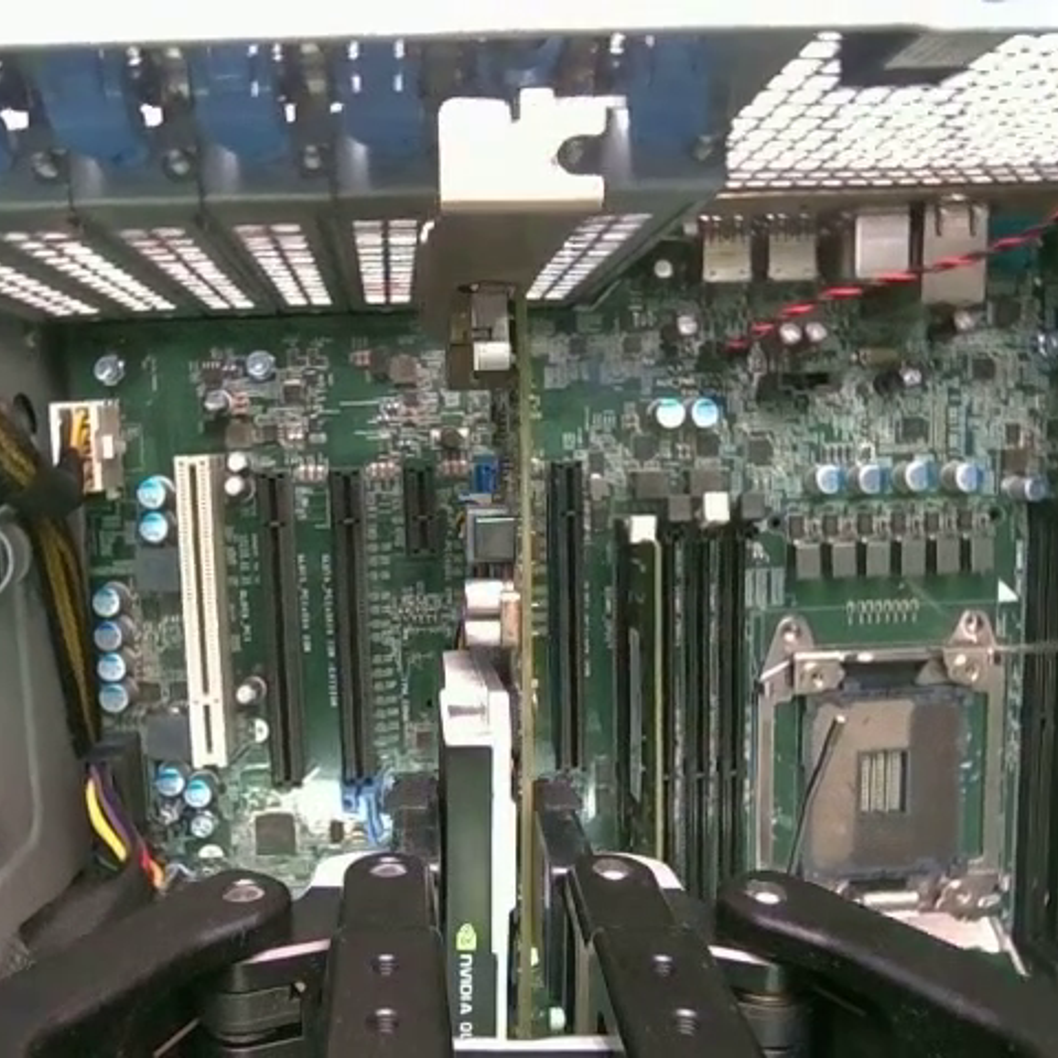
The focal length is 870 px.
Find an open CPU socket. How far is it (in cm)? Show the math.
Location: (876, 761)
Edge pixels: (767, 767), (1001, 764)
Span in the image = √((1001 − 767)² + (767 − 764)²) = 234 px
Actual span ≈ 7.3 cm
Distance from the camera = focal length × actual span / span in the image = 870 × 7.3 / 234 = 27.1 cm
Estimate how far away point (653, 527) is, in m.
0.23
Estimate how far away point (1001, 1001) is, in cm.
8.0
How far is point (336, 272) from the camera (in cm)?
19.5
